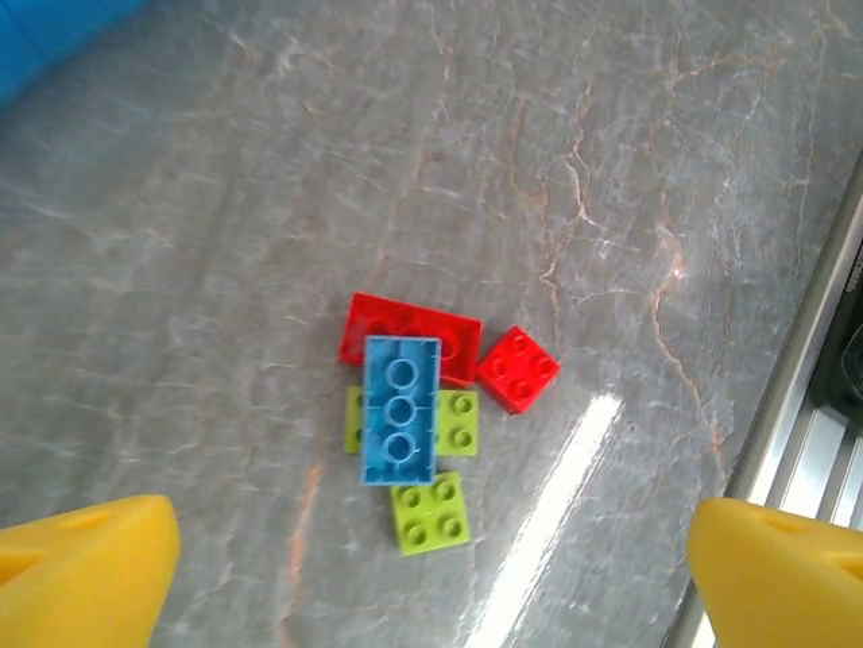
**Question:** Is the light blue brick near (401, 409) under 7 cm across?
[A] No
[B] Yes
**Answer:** B

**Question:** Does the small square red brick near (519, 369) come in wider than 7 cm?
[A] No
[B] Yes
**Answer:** A

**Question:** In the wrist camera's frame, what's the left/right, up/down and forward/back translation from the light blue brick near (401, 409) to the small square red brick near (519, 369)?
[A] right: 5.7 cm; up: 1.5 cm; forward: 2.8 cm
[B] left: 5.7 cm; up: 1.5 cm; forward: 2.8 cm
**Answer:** A

